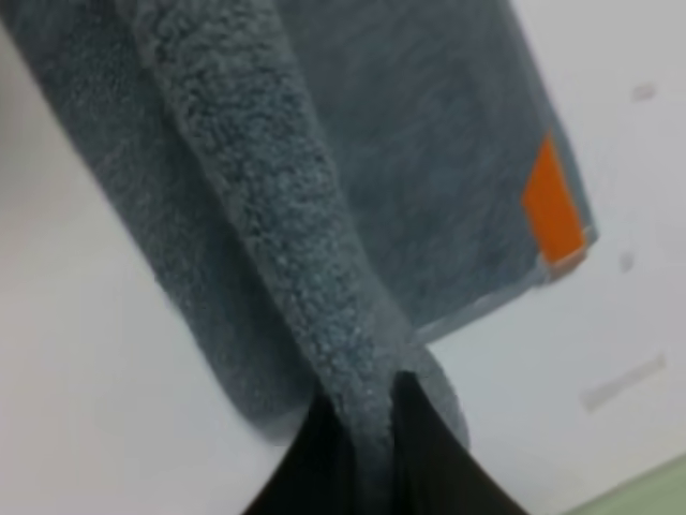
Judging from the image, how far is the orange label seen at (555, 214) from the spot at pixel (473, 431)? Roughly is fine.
10 cm.
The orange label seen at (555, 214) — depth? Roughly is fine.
26 cm.
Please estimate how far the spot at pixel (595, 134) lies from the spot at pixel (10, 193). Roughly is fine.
22 cm.
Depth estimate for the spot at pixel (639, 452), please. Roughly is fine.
29 cm.
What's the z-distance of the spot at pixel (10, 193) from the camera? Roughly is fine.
24 cm.
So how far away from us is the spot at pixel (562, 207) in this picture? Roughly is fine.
26 cm.
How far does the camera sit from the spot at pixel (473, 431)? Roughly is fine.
28 cm.
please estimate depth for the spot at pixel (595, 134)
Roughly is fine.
26 cm.
